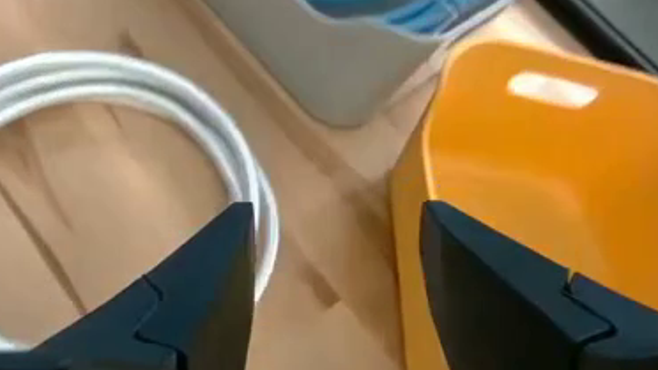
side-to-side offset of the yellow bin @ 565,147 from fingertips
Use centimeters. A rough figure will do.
I need to move sideways to line up with the yellow bin @ 565,147, and the move is 13 centimeters right.

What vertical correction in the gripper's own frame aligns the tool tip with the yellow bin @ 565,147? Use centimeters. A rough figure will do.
In the gripper's own frame, the vertical correction needed to align with the yellow bin @ 565,147 is 6 centimeters down.

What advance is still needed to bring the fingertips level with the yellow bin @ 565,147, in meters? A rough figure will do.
Measured along the approach axis, the fingertips are short of the yellow bin @ 565,147 by 0.18 meters.

